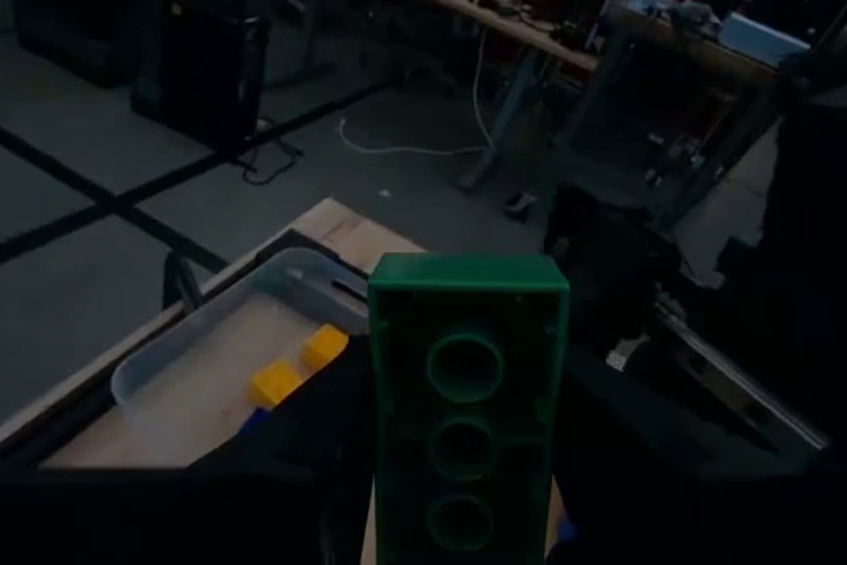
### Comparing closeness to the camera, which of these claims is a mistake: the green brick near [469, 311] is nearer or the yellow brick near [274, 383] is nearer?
the yellow brick is nearer

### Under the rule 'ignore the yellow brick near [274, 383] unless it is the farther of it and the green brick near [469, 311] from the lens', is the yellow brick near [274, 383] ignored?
no

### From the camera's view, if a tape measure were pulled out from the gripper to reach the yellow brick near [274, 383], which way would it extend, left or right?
left

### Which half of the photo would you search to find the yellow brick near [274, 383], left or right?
left

